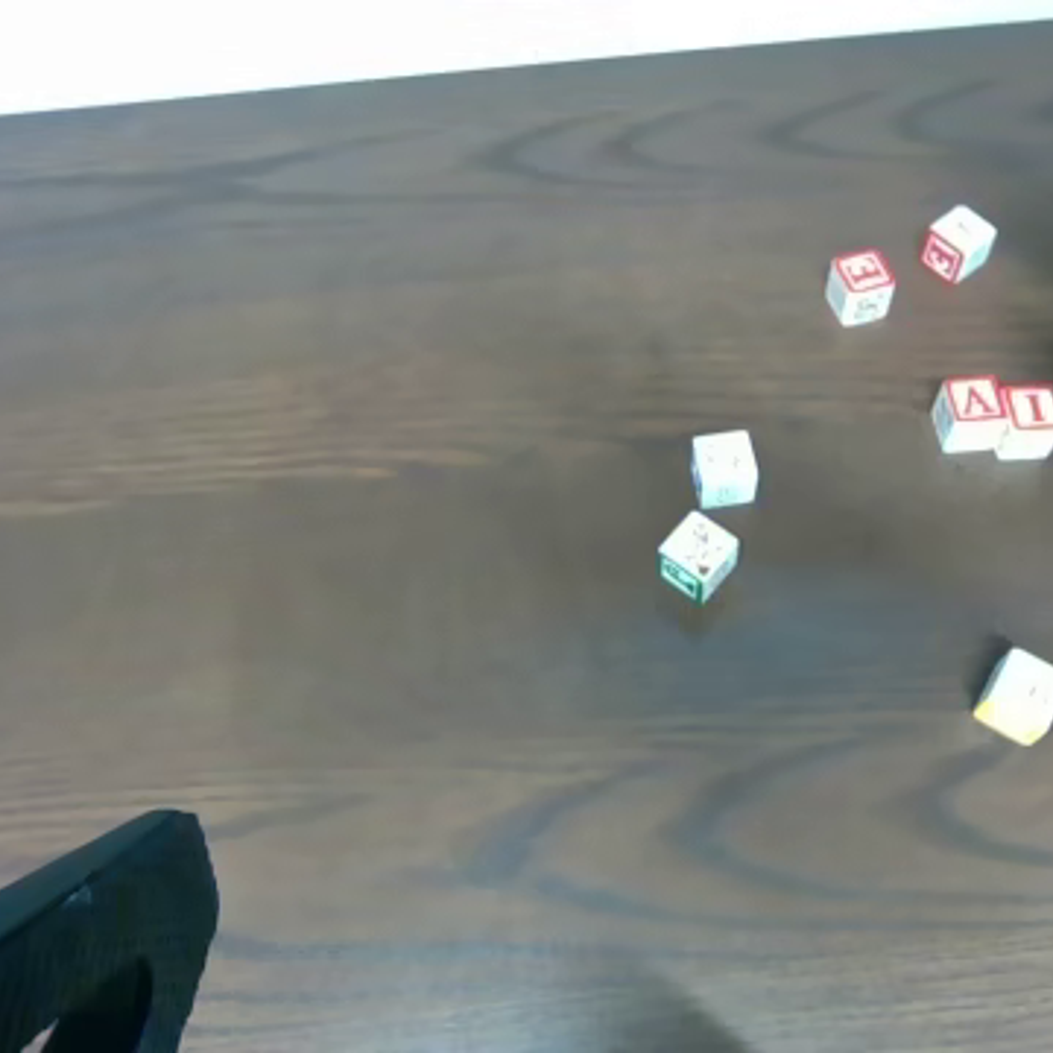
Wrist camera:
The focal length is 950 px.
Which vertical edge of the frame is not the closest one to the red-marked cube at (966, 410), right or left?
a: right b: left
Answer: b
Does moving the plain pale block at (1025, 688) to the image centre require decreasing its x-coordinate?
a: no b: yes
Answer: b
